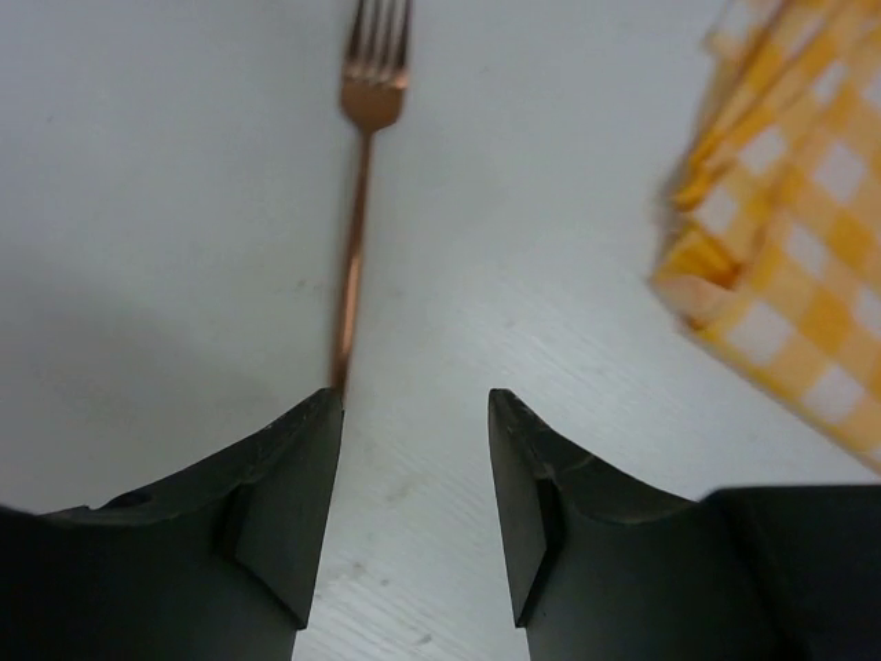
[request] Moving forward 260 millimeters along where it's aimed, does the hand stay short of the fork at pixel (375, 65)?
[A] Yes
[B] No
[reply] B
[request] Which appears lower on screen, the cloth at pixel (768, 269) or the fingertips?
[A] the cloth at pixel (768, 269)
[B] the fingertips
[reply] B
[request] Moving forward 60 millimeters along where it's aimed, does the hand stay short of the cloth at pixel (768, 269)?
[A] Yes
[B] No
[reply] A
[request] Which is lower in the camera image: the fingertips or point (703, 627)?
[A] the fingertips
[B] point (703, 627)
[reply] B
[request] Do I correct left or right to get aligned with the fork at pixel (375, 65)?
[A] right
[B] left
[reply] B
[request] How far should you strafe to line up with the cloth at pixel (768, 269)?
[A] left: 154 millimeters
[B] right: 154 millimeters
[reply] B
